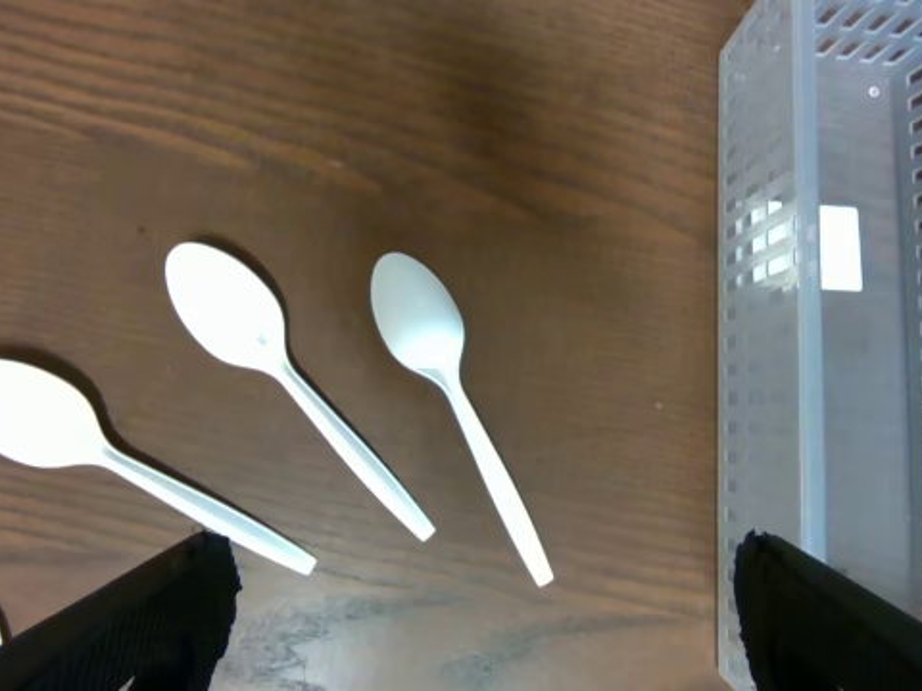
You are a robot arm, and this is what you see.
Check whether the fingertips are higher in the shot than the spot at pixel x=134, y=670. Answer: Yes.
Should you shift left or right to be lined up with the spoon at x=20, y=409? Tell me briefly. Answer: Left for the spoon at x=20, y=409.
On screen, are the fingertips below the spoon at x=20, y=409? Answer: Yes.
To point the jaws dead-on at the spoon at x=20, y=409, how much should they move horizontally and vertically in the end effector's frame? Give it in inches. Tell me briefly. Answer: You'd move 7.7in left and 2.7in down.
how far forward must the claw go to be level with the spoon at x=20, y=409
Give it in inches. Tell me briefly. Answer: About 6.0in, forward only.
